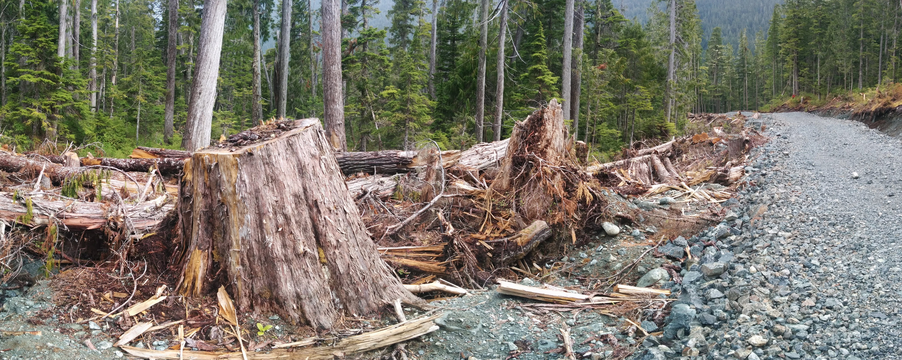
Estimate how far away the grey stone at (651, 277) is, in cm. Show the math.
Edges: (636, 284), (670, 277)
Actual size: about 31.7 cm
Size in the image = sqrt((670 - 636)^2 + (284 - 277)^2) = 35 px
Focal length: about 470 px
Depth = focal length * actual size / size in the image = 470 * 31.7 / 35 = 425.7 cm
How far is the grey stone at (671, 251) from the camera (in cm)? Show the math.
Edges: (659, 247), (683, 256)
Actual size: about 27.9 cm
Size in the image = sqrt((683 - 659)^2 + (256 - 247)^2) = 26 px
Depth = focal length * actual size / size in the image = 470 * 27.9 / 26 = 504.3 cm
